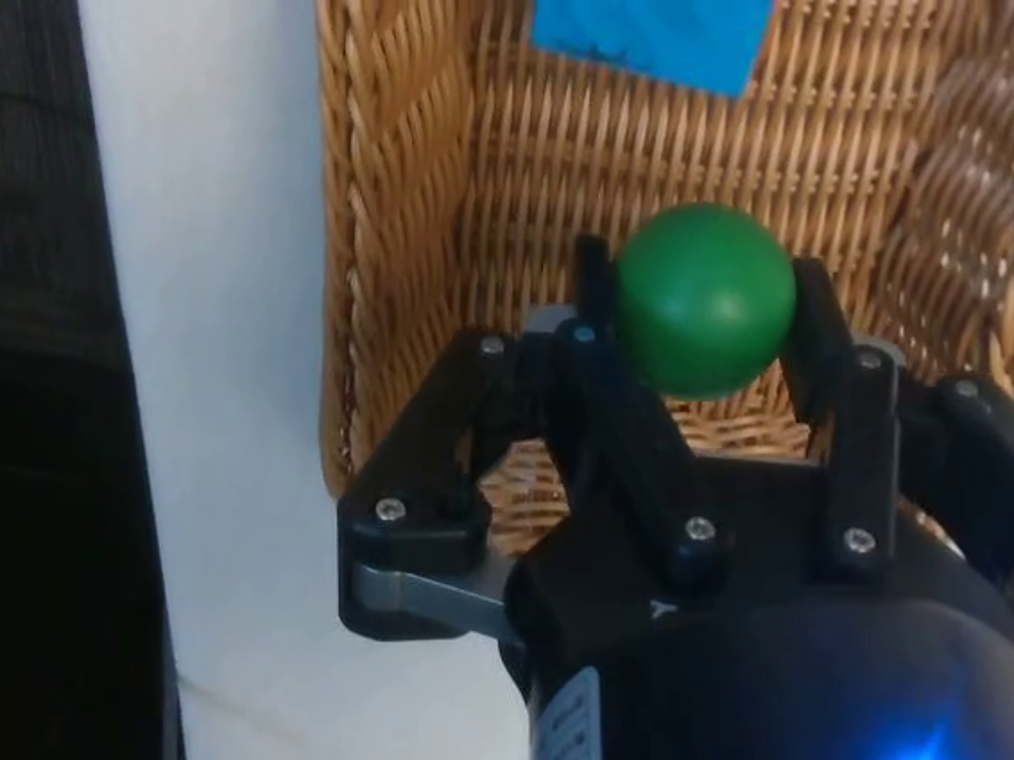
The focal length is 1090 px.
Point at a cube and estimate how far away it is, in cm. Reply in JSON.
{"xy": [649, 38], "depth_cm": 23.8}
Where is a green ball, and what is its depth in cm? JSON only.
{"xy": [704, 298], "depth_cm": 19.7}
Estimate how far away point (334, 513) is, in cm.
42.6
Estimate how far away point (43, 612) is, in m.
1.050
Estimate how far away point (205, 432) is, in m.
0.404
